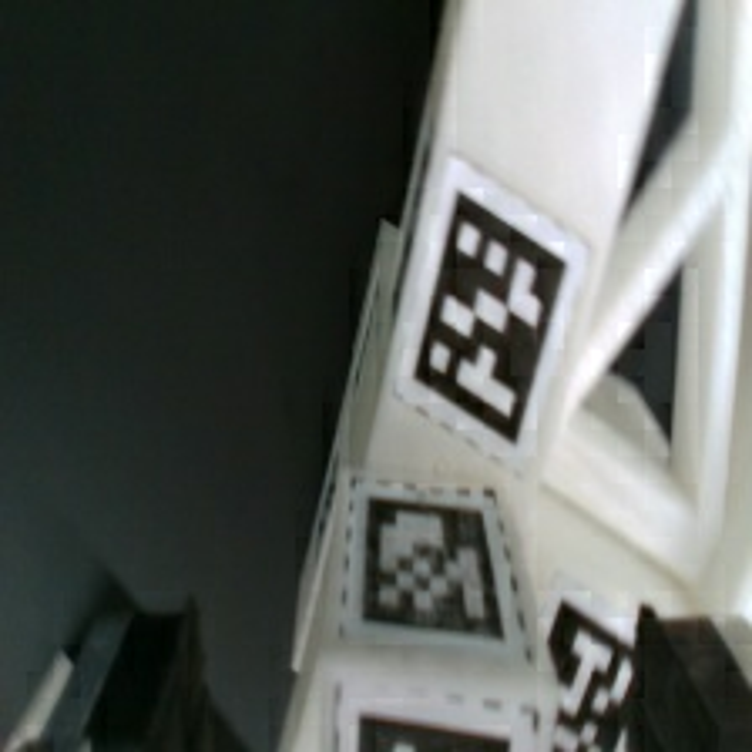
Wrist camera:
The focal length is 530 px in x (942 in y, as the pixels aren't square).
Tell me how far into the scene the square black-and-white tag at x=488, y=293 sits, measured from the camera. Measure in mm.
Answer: 89 millimetres
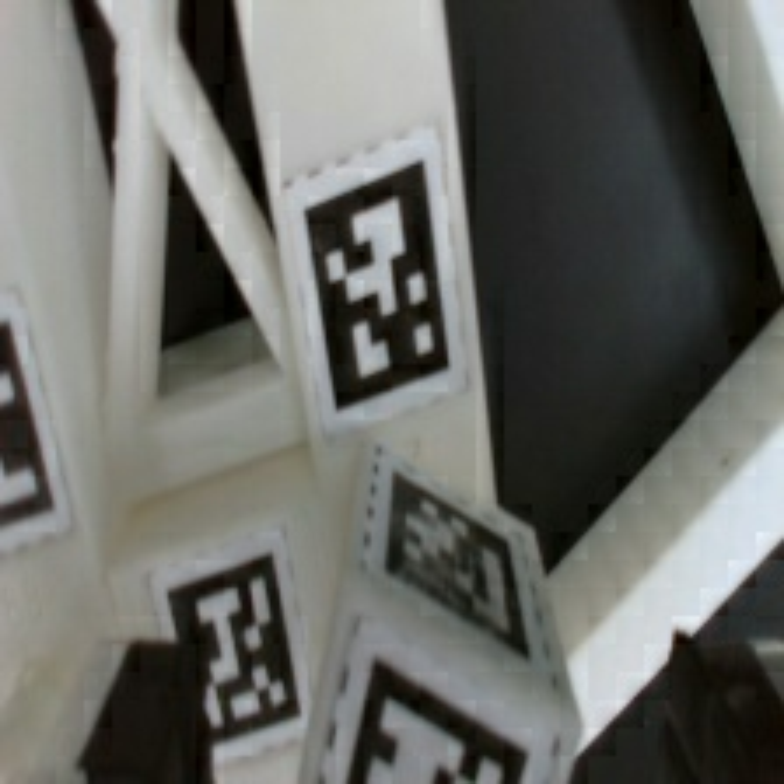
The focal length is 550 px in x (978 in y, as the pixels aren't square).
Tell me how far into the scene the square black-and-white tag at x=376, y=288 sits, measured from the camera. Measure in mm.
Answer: 90 millimetres
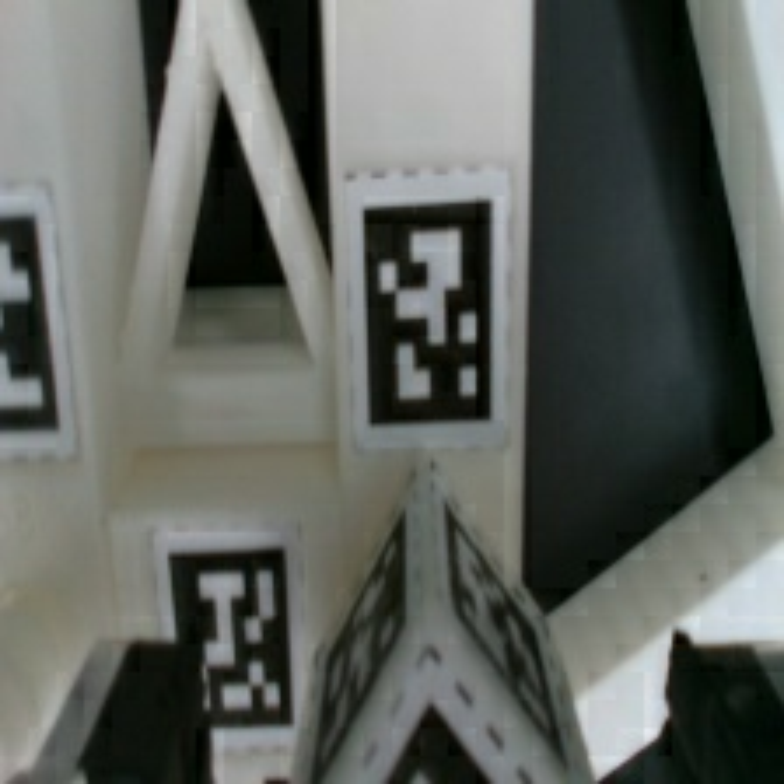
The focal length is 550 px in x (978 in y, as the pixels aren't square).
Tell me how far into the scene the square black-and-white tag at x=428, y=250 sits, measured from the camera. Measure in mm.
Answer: 84 millimetres
